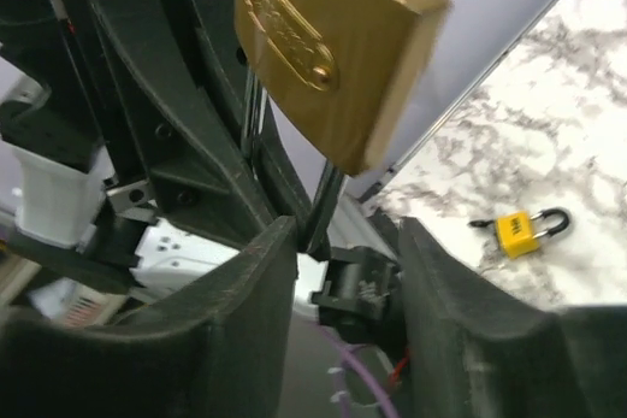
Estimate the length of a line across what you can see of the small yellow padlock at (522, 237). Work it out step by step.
Physical size ≈ 4.5 cm
Edge pixels: (518, 213), (526, 253)
Apparent size = √((526 - 518)² + (253 - 213)²) = 41 px
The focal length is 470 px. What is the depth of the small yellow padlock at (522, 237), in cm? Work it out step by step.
Distance from the camera = focal length × physical size / apparent size = 470 × 4.5 / 41 = 51.6 cm
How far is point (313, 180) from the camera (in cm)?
77.2
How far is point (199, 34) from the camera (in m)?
0.173
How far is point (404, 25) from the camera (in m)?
0.073
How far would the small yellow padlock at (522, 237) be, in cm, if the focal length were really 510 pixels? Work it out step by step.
Distance from the camera = focal length × physical size / apparent size = 510 × 4.5 / 41 = 56.0 cm
